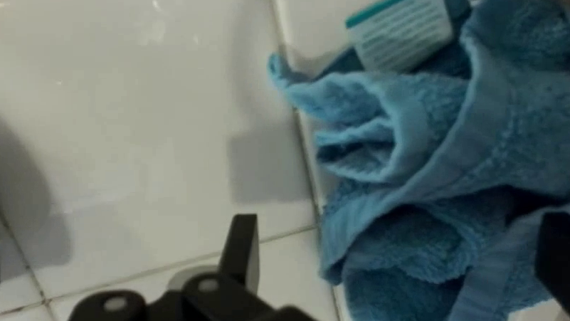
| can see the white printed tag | YES |
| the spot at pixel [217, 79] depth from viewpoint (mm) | 181 |
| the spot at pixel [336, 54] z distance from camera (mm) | 184 |
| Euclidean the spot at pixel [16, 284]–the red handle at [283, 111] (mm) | no red handle visible |
